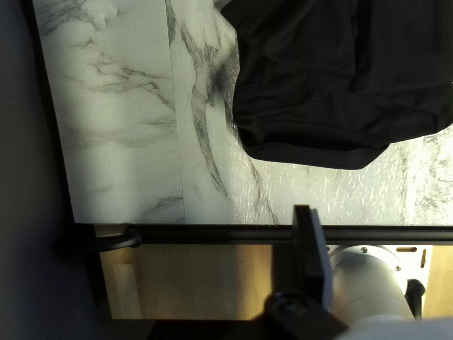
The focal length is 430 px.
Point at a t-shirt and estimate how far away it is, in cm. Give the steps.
Pixel: (351, 88)
Edge pixels: (236, 84), (452, 84)
Size in the image = 452 - 236 = 216 px
Real size ≈ 24.8 cm
Distance from the camera = focal length · real size / size in the image = 430 · 24.8 / 216 = 49.4 cm
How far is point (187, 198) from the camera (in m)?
0.586
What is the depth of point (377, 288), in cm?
49.1
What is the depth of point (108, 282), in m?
0.657
